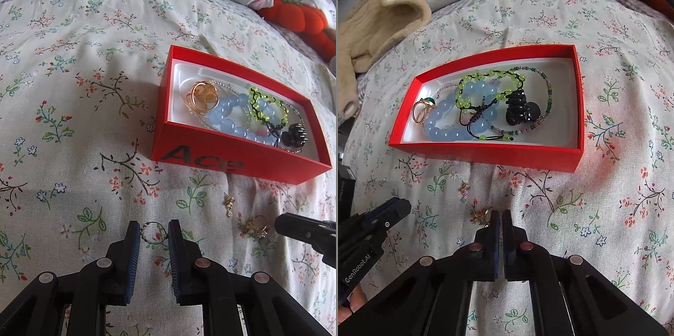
<question>What's the camera depth reading for the gold earring located at 255,230? Roughly is fine. Spell it out.</question>
<answer>Sixteen centimetres.</answer>
<question>Let me check the distance from the red box located at 207,160 to the spot at pixel 200,114. Roughly is fine. Spell it out.</question>
<answer>Four centimetres.</answer>
<question>which is deeper the spot at pixel 159,242 or the small gold charm located at 229,203</question>
<answer>The small gold charm located at 229,203.</answer>
